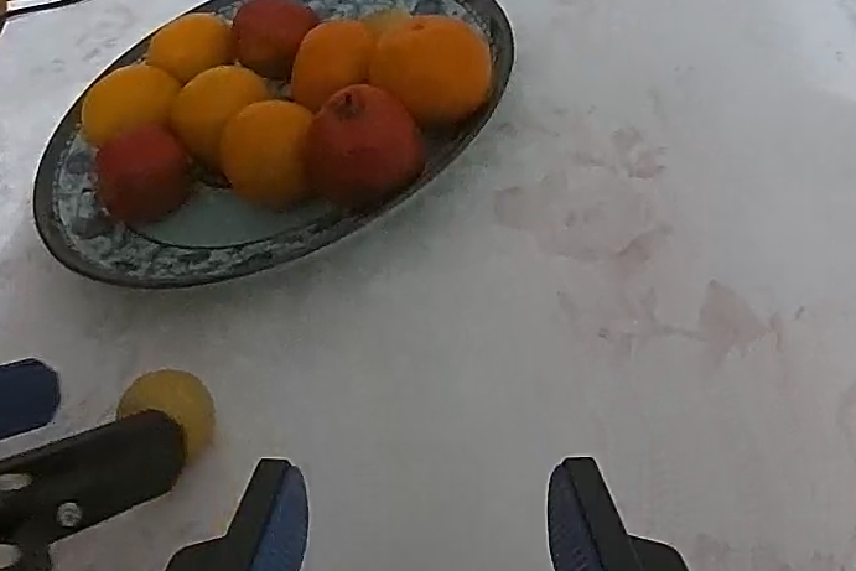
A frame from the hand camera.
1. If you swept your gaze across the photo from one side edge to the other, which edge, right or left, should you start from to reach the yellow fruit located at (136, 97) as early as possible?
Left
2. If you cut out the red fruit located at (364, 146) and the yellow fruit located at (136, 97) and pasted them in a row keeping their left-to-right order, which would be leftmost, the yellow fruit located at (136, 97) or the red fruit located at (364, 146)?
The yellow fruit
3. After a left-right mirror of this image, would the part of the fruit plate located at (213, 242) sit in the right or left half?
Right
